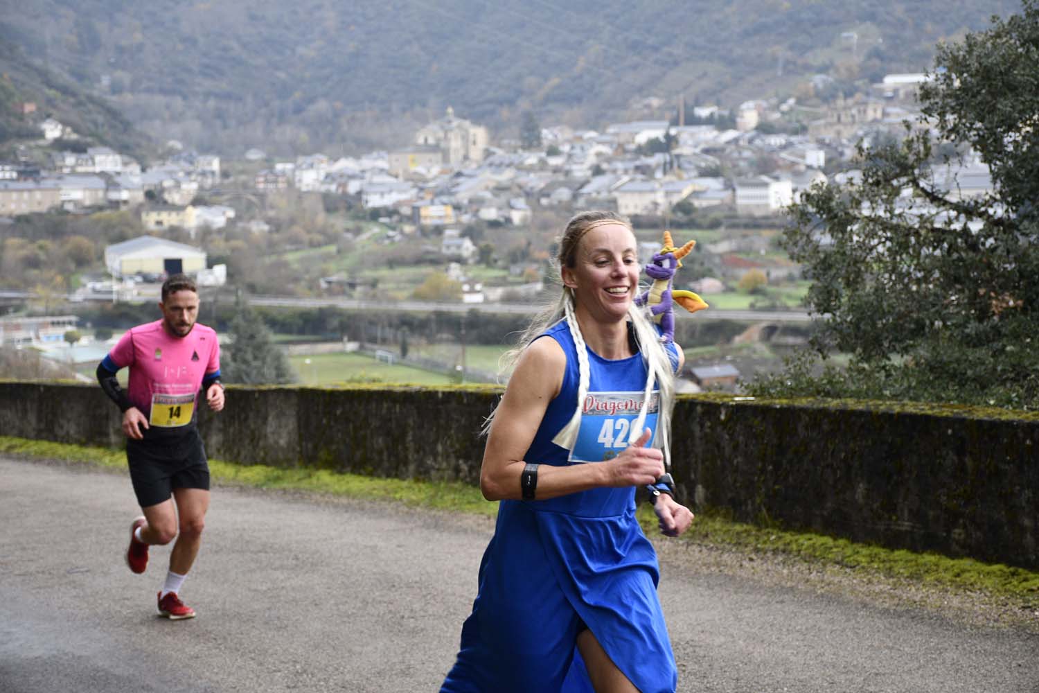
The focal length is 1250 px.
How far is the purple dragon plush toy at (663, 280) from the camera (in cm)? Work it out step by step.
Edge pixels: (667, 230), (667, 344)
True span ≈ 37.1 cm
Span in pixels = 344 − 230 = 114 px
Depth = focal length × true span / span in pixels = 1250 × 37.1 / 114 = 406.8 cm
